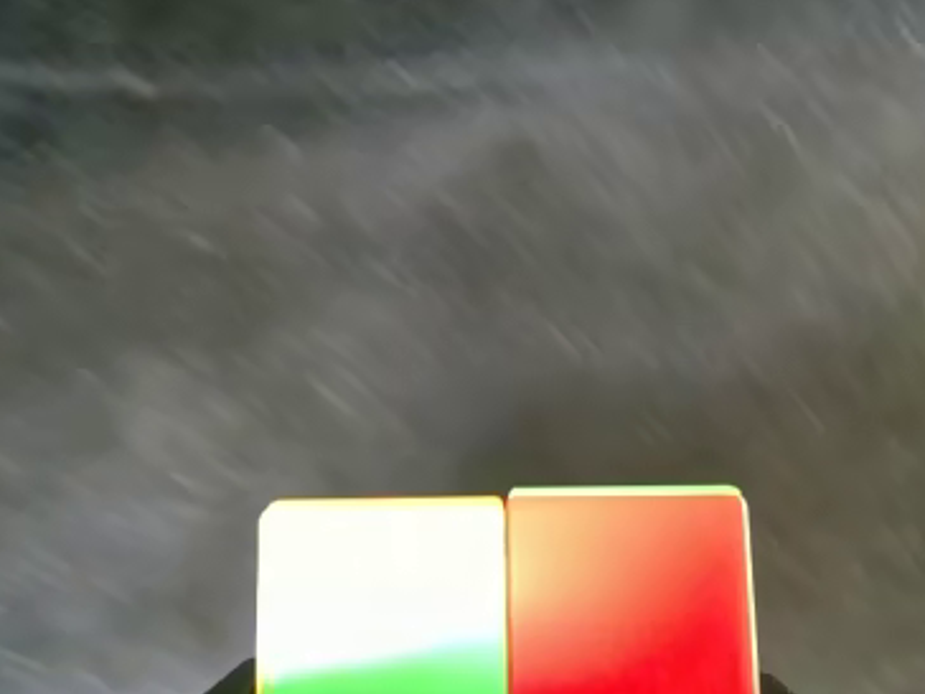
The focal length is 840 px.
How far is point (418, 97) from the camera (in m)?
0.20
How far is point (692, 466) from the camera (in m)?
0.18
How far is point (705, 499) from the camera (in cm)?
8.3
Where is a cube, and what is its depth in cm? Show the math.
Pixel: (379, 568)
Edge pixels: (257, 627), (504, 627)
Size in pixels = 504 - 257 = 247 px
True size ≈ 2.4 cm
Distance = focal length · true size / size in pixels = 840 · 2.4 / 247 = 8.2 cm
